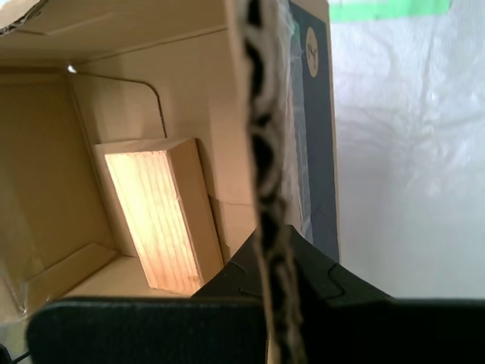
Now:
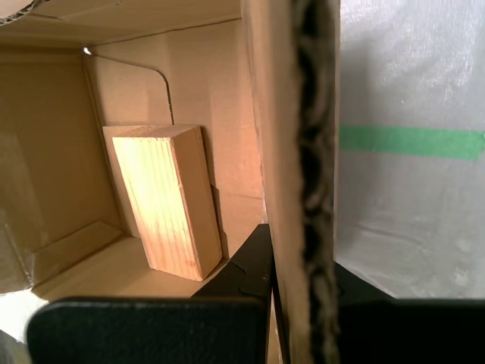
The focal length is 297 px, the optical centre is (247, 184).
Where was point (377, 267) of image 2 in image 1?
[371, 257]
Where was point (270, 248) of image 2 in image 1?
on the gripper
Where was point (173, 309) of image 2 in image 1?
on the gripper
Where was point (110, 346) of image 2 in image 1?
on the gripper
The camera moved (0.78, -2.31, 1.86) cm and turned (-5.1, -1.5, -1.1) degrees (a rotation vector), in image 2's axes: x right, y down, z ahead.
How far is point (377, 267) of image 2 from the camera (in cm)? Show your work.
Match in image 1: (371, 257)
Lens distortion: small
With the camera's turn undone = (371, 257) rotated by (5.1, 1.5, 1.1) degrees = (377, 233)
Disparity in y = 233 - 267 = -34 px
Pixels from centre = 233 - 184 = 49 px
Depth = (focal length * move down - pixels from centre * move ahead) / disparity = (297 * (-2.31) - 49 * 1.86) / (-34) = (-686.07 - 91.14) / (-34) = -777.21 / (-34) = 22.9 cm
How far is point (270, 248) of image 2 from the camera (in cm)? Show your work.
Match in image 1: it moves with the camera, so can't triangulate
Depth ~ 8.4 cm
